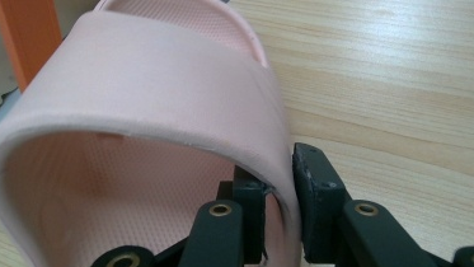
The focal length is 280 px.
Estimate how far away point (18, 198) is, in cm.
8.7
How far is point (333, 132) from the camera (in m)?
0.157
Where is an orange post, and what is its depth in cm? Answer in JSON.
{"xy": [26, 17], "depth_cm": 15.4}
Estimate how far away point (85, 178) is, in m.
0.134
